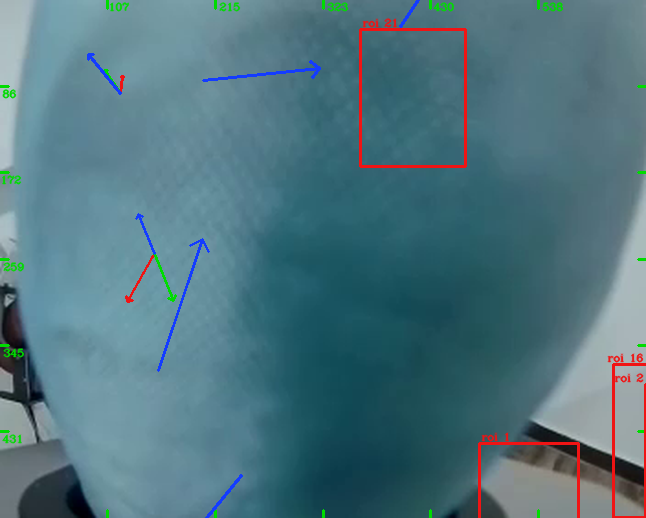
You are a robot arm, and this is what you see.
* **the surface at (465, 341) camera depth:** 72 millimetres
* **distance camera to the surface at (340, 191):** 69 millimetres
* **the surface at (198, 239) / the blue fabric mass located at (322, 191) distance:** 32 millimetres
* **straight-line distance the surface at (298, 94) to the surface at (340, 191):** 29 millimetres
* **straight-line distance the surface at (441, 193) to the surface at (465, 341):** 40 millimetres
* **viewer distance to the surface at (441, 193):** 75 millimetres
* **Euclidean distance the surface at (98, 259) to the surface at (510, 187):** 121 millimetres
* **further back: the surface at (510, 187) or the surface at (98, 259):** the surface at (510, 187)
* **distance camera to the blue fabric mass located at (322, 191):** 68 millimetres
